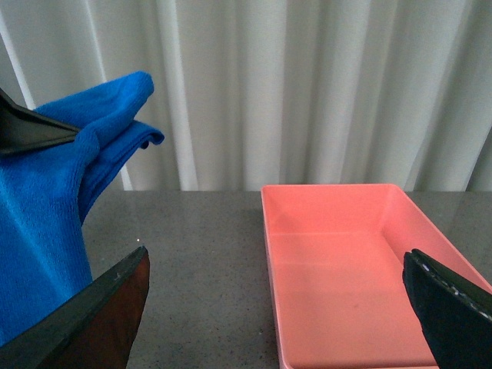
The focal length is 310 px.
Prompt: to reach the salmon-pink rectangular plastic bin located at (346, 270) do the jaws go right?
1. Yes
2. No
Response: 1

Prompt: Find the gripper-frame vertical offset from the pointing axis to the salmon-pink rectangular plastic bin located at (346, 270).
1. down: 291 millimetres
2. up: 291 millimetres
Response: 1

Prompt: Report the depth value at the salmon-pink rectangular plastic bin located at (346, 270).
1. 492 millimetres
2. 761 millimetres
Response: 1

